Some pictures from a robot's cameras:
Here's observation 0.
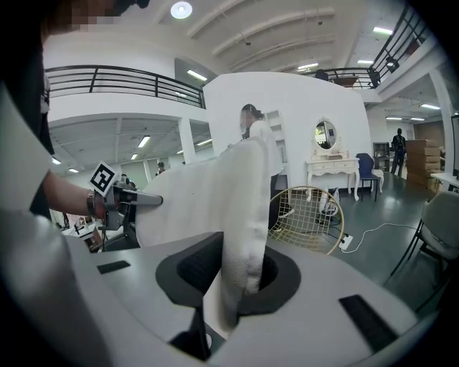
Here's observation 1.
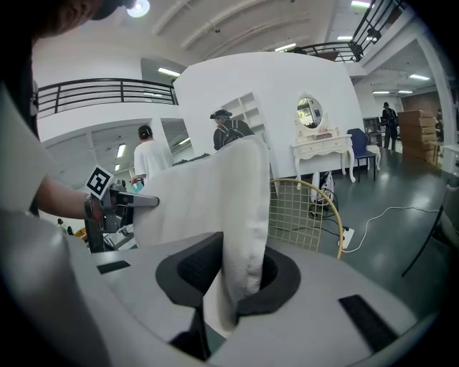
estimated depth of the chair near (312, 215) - 1.08 m
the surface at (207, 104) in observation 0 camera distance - 2.99 m
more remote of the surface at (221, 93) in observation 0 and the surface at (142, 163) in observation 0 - the surface at (142, 163) in observation 0
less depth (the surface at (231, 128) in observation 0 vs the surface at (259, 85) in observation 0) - the surface at (259, 85) in observation 0
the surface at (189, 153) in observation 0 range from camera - 2.65 m
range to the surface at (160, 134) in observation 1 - 2.24 m
